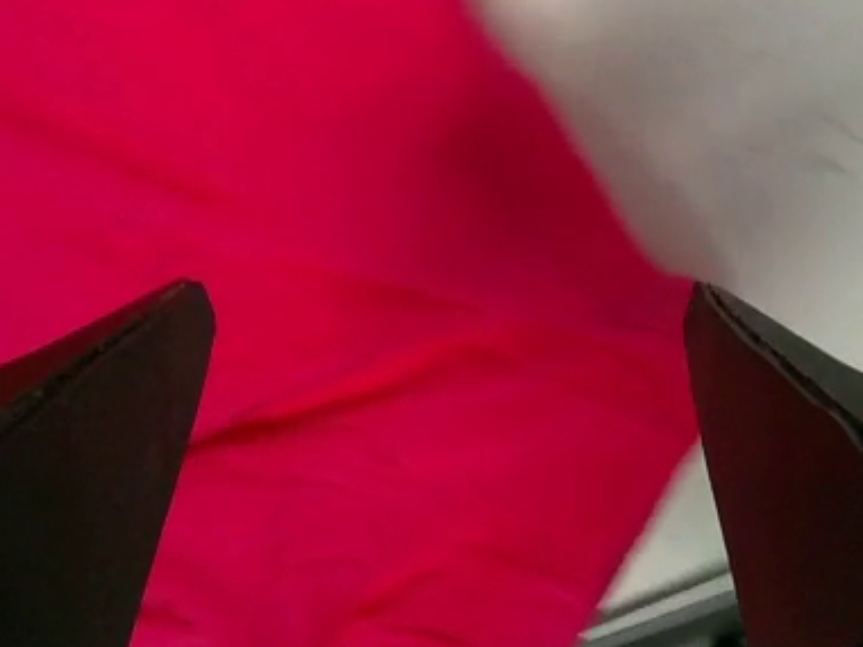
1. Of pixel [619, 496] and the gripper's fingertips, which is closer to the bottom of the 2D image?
Pixel [619, 496].
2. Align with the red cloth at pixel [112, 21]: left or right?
Left.
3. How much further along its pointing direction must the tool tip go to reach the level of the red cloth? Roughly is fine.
113 mm.
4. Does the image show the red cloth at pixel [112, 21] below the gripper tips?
No.
